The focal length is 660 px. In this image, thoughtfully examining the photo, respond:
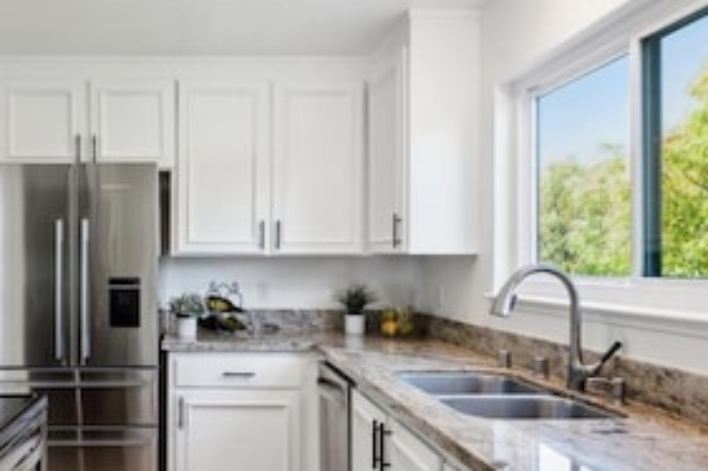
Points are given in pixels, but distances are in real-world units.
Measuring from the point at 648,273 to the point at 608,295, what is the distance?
14 cm

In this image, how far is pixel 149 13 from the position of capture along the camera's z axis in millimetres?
2831

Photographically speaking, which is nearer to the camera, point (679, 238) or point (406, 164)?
point (679, 238)

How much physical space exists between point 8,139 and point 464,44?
2243mm

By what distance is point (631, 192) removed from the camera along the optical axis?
232 centimetres

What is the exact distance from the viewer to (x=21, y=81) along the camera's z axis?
10.5 feet

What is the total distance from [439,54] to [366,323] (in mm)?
1477

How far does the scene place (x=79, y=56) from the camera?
10.7 feet

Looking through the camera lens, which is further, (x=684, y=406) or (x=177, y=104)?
(x=177, y=104)

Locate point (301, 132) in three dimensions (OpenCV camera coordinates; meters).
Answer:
(-0.32, -0.54, 3.61)

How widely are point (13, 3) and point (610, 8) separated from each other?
2.18 m

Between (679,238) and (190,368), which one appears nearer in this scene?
(679,238)

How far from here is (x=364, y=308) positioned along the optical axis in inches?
150

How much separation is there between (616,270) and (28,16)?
98.3 inches

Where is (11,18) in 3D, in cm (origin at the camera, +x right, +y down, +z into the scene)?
(-151, -96, 273)

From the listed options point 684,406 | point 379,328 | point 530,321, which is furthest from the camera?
point 379,328

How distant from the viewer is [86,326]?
2.82m

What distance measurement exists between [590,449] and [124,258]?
6.98ft

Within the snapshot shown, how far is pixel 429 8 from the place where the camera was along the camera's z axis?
10.1ft

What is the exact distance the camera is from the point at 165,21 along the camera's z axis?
2.93 meters

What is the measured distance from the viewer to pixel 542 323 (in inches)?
101

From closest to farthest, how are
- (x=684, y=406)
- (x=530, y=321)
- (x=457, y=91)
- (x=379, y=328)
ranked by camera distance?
(x=684, y=406) < (x=530, y=321) < (x=457, y=91) < (x=379, y=328)

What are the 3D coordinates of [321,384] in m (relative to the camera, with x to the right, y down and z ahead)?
(-0.17, 0.67, 2.99)
